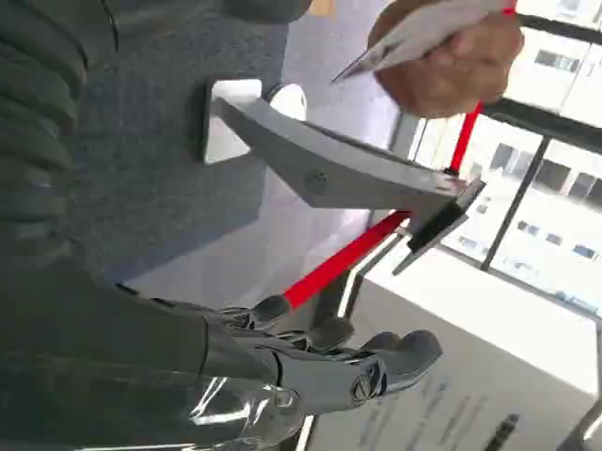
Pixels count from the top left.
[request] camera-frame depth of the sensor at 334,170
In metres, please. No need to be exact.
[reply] around 1.4 m
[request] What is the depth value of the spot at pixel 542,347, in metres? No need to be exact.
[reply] around 3.0 m
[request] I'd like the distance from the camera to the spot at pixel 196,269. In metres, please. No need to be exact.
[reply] around 2.1 m
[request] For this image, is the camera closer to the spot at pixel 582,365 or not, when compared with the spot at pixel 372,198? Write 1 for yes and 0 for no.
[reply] 0
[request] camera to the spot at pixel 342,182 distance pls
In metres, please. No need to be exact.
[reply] around 1.4 m
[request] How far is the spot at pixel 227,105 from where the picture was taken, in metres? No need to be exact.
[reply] around 1.6 m
